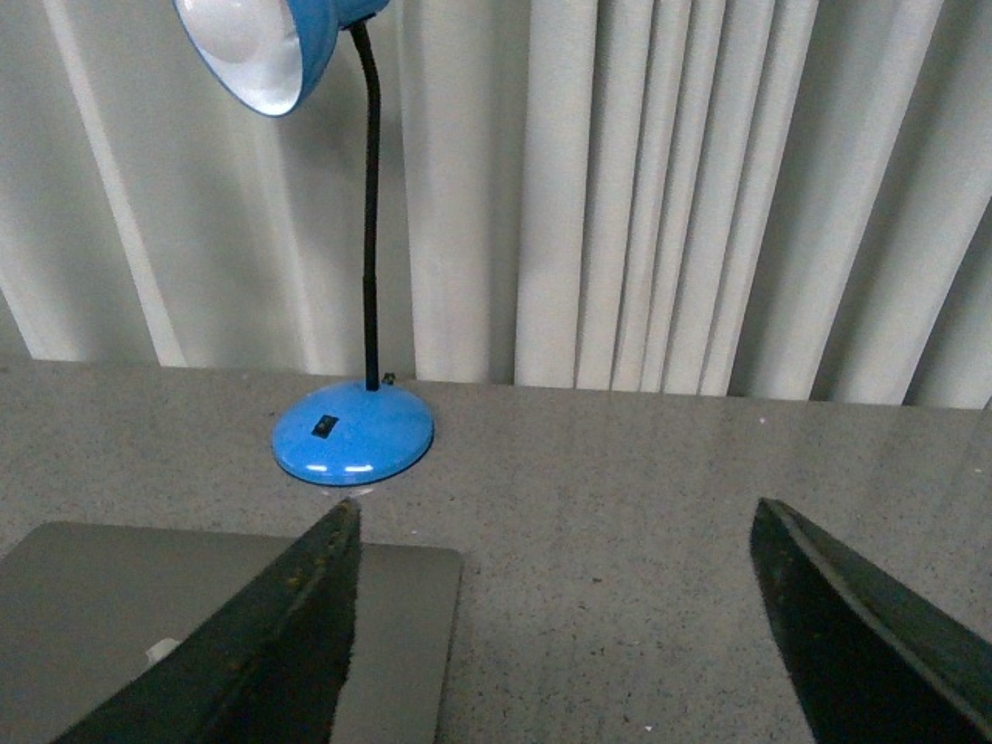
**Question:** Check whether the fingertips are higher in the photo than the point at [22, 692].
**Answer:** Yes.

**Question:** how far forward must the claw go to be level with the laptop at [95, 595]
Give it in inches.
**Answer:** Depth-wise, along the approach, the laptop at [95, 595] lies in front of the fingers by 8 inches.

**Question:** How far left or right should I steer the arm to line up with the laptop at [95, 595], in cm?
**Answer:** The lateral move that lines the hand up with the laptop at [95, 595] is 27 centimetres left.

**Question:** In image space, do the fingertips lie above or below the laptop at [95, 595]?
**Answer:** The fingertips appear above the laptop at [95, 595] in the photo.

